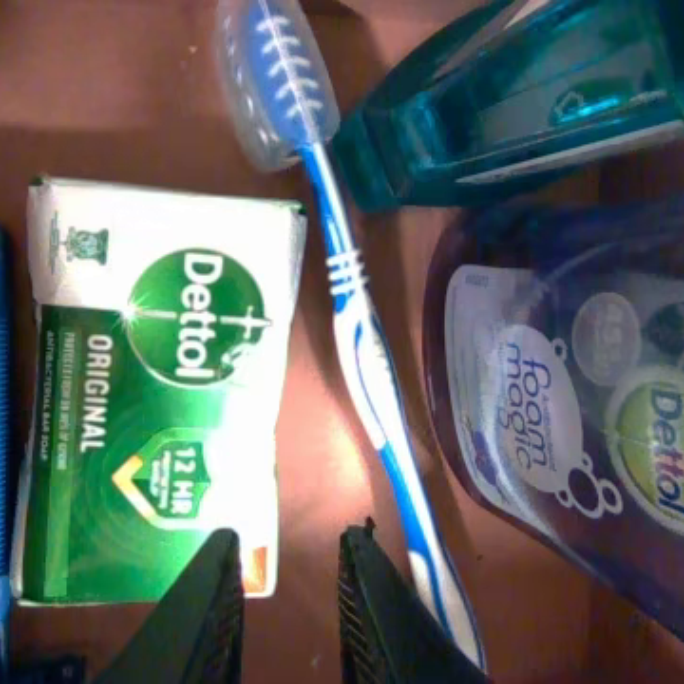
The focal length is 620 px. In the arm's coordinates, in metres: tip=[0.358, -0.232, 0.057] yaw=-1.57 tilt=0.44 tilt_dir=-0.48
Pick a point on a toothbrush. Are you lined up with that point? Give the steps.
Toothbrush: at (270, 63)
Spot straight below the gripper: (254, 492)
Gap right in the image ≈ 0.004 m
Gap up in the image ≈ 0.090 m
Image right, in the arm's axes = (cos(yaw), sin(yaw)) = (cos(-1.57), sin(-1.57)) = (0.001, -1.000)
Image up, in the arm's axes = (-sin(yaw), cos(yaw)) = (1.000, 0.001)
Move = gap right × image right + gap up × image up = 0.004 × (0.001, -1.000) + 0.090 × (1.000, 0.001) = (0.090, -0.004) m
Goal = tip + move = (0.358, -0.232) + (0.090, -0.004) = (0.448, -0.236) m
Length of the move = √(0.090² + (-0.004)²) = 0.090 m
Lined up (within 0.02 m)? 0.090 ≥ 0.02, so no
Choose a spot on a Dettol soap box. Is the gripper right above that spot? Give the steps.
Dettol soap box: at (162, 265)
Spot straight below the gripper: (254, 492)
Gap right in the image ≈ -0.019 m
Gap up in the image ≈ 0.047 m
Image right, in the arm's axes = (cos(yaw), sin(yaw)) = (cos(-1.57), sin(-1.57)) = (0.001, -1.000)
Image up, in the arm's axes = (-sin(yaw), cos(yaw)) = (1.000, 0.001)
Move = gap right × image right + gap up × image up = -0.019 × (0.001, -1.000) + 0.047 × (1.000, 0.001) = (0.047, 0.019) m
Goal = tip + move = (0.358, -0.232) + (0.047, 0.019) = (0.405, -0.213) m
Length of the move = √(0.047² + 0.019²) = 0.051 m
Lined up (within 0.02 m)? 0.051 ≥ 0.02, so no
